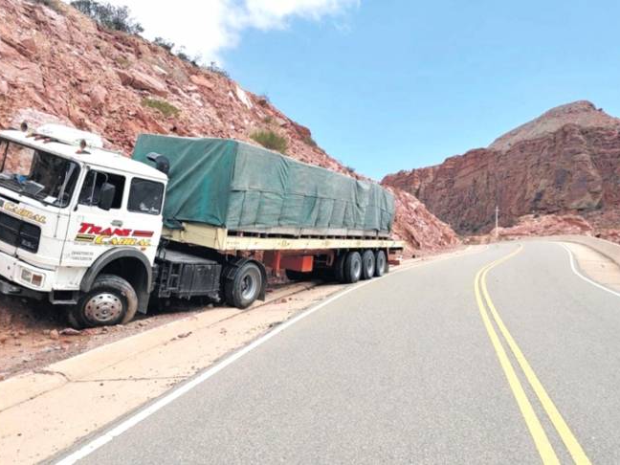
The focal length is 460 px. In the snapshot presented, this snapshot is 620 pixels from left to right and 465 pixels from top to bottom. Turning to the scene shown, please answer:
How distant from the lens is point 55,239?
647 cm

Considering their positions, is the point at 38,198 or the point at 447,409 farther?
the point at 38,198

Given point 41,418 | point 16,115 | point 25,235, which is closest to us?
point 41,418

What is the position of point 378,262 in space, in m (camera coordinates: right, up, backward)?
(2.51, -1.10, -16.93)

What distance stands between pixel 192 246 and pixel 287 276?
558 cm

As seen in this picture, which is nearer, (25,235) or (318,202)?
(25,235)

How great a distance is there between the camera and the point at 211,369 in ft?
18.2

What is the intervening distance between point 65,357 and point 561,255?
31212 millimetres

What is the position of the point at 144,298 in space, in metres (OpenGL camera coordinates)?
(-2.76, -1.11, -7.80)

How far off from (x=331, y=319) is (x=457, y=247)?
3866 centimetres

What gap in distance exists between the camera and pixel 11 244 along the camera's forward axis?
6.54 metres

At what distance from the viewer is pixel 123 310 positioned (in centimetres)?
753

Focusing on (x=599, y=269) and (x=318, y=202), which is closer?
(x=318, y=202)

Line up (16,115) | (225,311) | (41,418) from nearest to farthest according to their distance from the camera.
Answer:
(41,418) < (225,311) < (16,115)

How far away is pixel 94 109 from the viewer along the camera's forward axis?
51.4 feet

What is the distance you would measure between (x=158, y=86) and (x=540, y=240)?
2083 inches

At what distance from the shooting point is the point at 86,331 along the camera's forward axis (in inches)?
280

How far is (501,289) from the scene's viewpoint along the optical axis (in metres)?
13.3

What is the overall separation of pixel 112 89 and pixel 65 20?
4.81 m

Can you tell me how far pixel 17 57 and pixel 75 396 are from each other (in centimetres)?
1288

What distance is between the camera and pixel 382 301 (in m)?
10.6

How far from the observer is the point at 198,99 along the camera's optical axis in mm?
24601

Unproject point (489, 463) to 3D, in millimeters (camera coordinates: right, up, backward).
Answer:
(1341, -1728, -3441)
